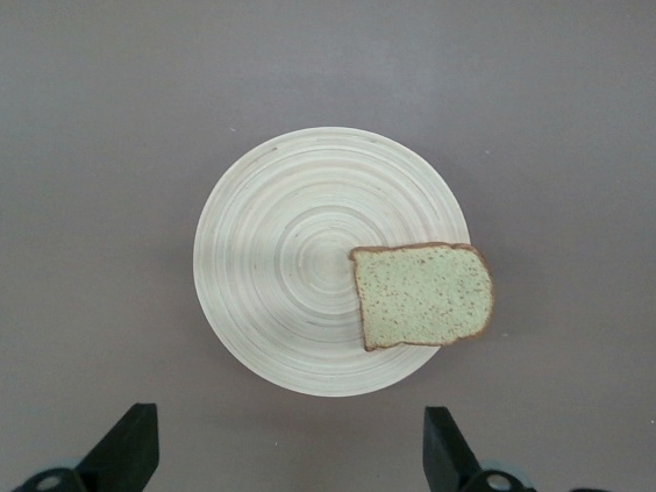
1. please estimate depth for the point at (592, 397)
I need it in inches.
It's about 21.1 in away.
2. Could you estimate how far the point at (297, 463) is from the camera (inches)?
It's about 22.6 in away.
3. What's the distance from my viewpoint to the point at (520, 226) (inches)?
The depth is 19.9 in.
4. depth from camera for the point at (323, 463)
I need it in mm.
The depth is 572 mm.
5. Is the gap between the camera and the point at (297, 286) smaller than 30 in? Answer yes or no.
yes
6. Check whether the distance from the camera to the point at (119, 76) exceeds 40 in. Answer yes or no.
no
